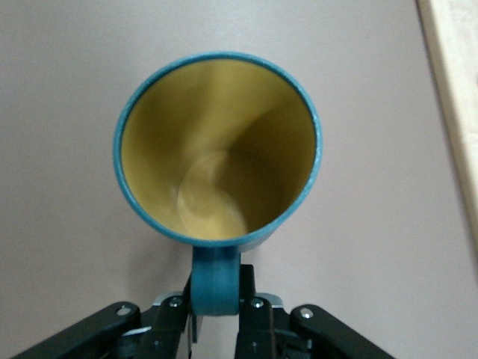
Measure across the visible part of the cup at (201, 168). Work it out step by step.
Physical size ≈ 7.6 cm
Opposite edges: (119, 120), (284, 218)
Apparent size = √((284 − 119)² + (218 − 120)²) = 192 px
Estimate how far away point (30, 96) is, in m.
0.245
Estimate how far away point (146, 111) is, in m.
0.129
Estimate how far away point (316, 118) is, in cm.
11.5
